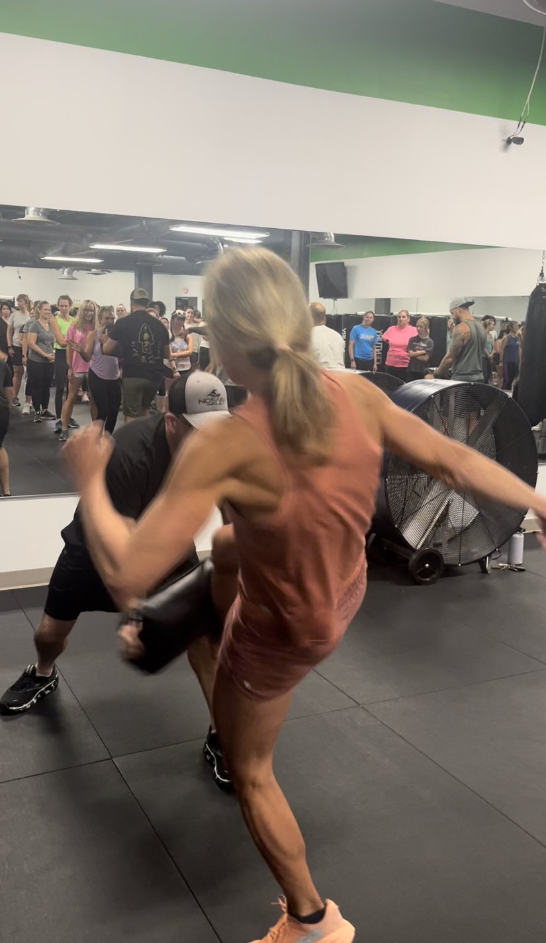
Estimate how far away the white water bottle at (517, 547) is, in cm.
459.8
